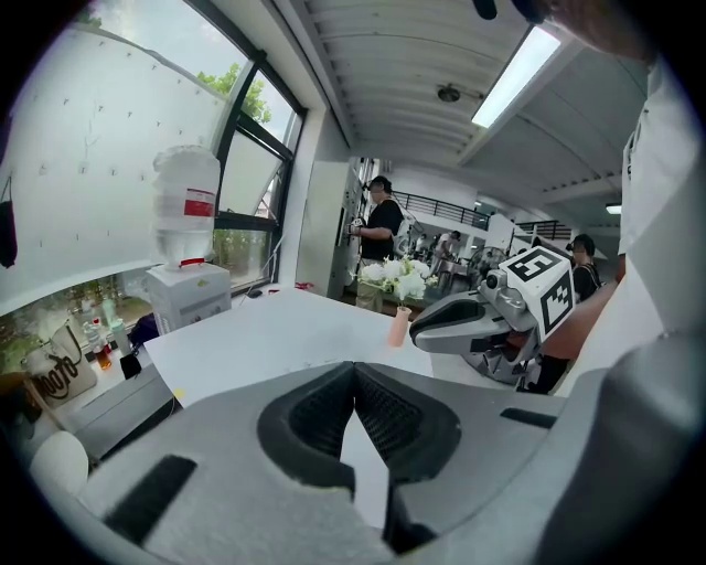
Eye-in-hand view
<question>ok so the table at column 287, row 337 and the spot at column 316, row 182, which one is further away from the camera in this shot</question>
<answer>I'd go with the spot at column 316, row 182.</answer>
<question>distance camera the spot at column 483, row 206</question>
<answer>The camera is 376.5 cm from the spot at column 483, row 206.</answer>
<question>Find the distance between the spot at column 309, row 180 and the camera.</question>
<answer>Maybe 166.7 cm.</answer>
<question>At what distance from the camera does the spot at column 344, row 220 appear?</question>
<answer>Looks like 187.5 cm.</answer>
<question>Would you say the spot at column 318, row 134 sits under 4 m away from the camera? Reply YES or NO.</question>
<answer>YES</answer>
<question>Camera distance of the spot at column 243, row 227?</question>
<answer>Close to 137.0 cm.</answer>
